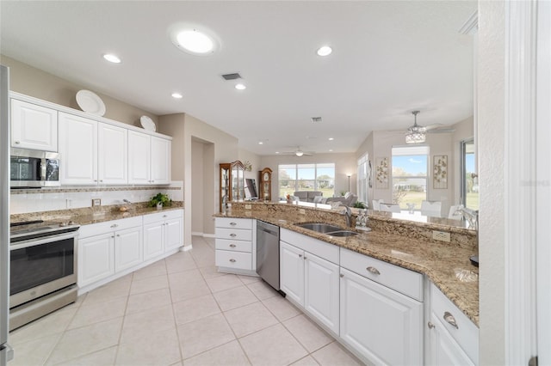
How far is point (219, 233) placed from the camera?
122 inches

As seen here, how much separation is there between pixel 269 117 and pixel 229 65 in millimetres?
2036

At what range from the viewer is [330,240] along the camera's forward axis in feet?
5.60

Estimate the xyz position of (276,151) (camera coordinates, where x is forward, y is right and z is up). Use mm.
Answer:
(9305, 58, 1409)

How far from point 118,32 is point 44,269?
7.90 ft

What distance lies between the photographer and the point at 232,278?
9.71 feet

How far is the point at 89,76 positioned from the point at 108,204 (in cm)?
188

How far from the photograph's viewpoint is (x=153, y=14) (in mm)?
1695

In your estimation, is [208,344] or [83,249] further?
[83,249]

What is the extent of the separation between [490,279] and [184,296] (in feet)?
8.99

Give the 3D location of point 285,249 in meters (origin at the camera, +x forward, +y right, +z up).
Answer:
(2.35, 0.11, -0.76)

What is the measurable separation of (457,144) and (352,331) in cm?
554

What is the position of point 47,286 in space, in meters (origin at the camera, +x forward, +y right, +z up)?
(2.07, -2.27, -1.04)

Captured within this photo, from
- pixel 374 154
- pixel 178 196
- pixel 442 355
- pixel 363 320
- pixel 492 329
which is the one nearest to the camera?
pixel 492 329

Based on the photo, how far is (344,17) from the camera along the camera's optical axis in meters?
1.71

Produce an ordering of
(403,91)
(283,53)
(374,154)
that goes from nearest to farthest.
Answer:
(283,53), (403,91), (374,154)

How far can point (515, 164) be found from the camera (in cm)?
55

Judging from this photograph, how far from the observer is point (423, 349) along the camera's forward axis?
3.85 ft

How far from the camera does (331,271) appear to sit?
1.72 m

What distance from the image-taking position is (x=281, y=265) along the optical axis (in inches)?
95.0

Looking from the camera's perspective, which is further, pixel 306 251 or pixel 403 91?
pixel 403 91

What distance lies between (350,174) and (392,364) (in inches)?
349

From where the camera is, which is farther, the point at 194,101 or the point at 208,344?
the point at 194,101
